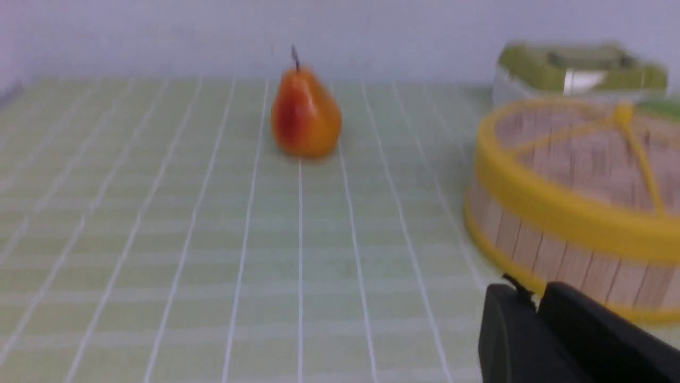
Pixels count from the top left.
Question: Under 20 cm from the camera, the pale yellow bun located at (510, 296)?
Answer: I can't answer that: there isn't a pale yellow bun in the photo.

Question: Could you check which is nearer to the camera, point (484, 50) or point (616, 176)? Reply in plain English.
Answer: Of point (484, 50) and point (616, 176), the lower depth value goes to point (616, 176).

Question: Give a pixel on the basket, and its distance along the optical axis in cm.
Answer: (532, 239), 35.7 cm

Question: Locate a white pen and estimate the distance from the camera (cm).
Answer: I don't see the white pen anywhere in the frame.

